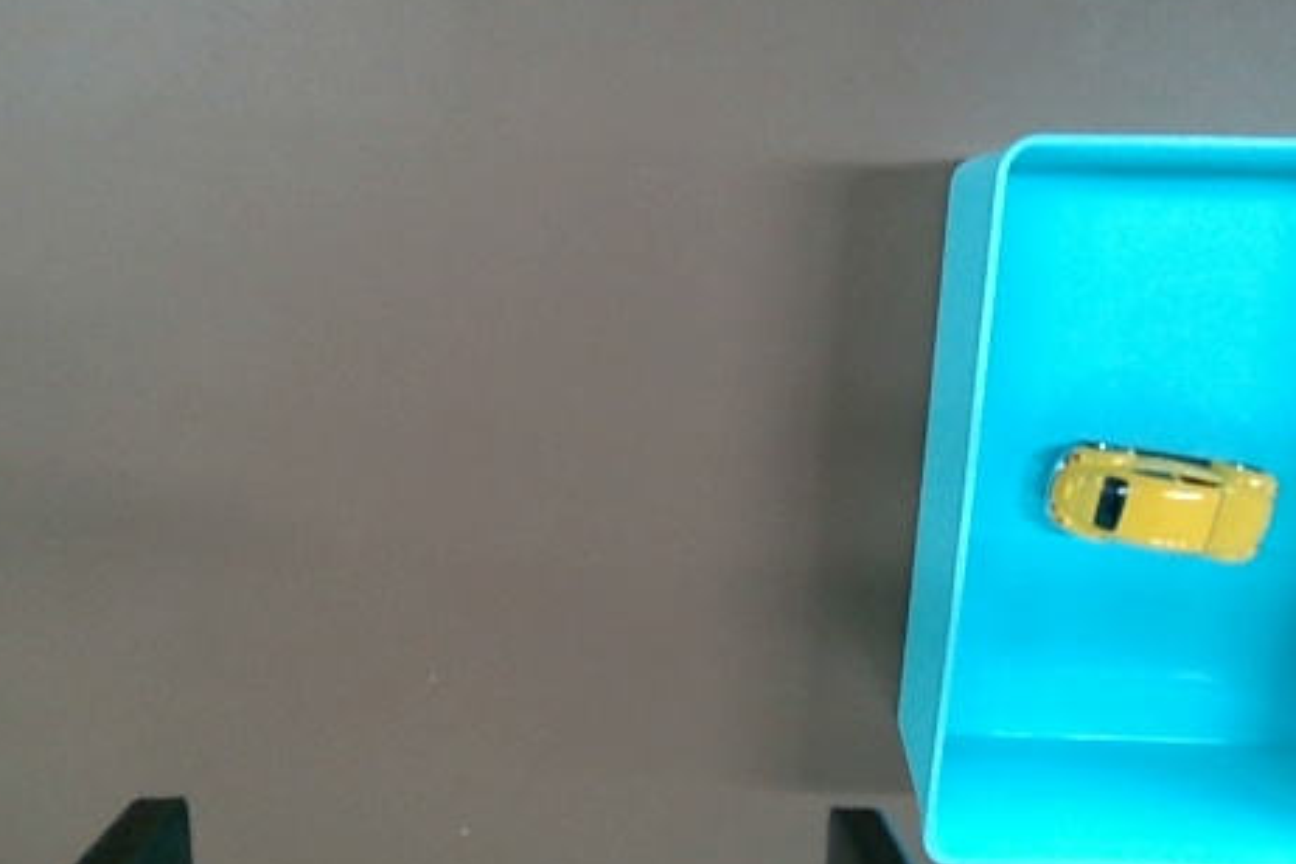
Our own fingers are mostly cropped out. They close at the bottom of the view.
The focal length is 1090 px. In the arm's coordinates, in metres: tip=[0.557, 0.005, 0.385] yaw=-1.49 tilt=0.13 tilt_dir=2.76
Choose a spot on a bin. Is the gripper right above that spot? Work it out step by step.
Bin: at (949, 604)
Going straight down, the gripper lands at: (606, 375)
Gap right in the picture ≈ 0.146 m
Gap up in the picture ≈ -0.079 m
Picture right, in the arm's axes = (cos(yaw), sin(yaw)) = (cos(-1.49), sin(-1.49)) = (0.081, -0.997)
Picture up, in the arm's axes = (-sin(yaw), cos(yaw)) = (0.997, 0.081)
Move = gap right × picture right + gap up × picture up = 0.146 × (0.081, -0.997) + (-0.079) × (0.997, 0.081) = (-0.067, -0.152) m
Goal = tip + move = (0.557, 0.005) + (-0.067, -0.152) = (0.490, -0.147) m
Length of the move = √((-0.067)² + (-0.152)²) = 0.166 m
Lined up (within 0.02 m)? 0.166 ≥ 0.02, so no
